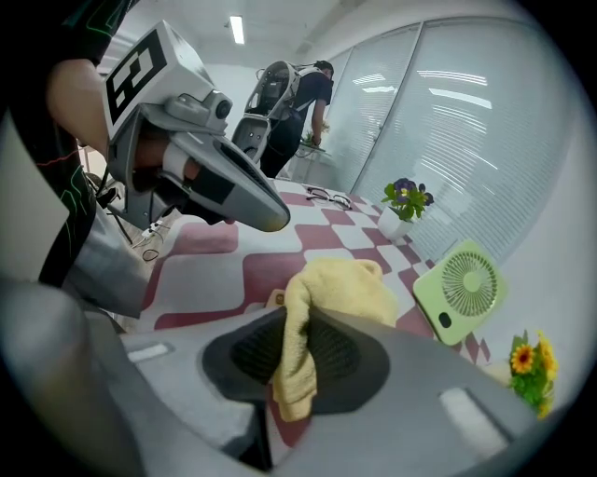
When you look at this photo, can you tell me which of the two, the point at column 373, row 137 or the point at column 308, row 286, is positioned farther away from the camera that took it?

The point at column 373, row 137.

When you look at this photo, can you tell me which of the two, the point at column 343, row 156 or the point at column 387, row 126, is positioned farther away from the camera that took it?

The point at column 343, row 156.

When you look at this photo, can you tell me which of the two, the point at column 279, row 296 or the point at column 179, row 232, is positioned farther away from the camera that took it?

The point at column 179, row 232.

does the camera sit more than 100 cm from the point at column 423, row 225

No.

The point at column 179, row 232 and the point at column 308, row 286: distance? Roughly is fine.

Approximately 19 cm.

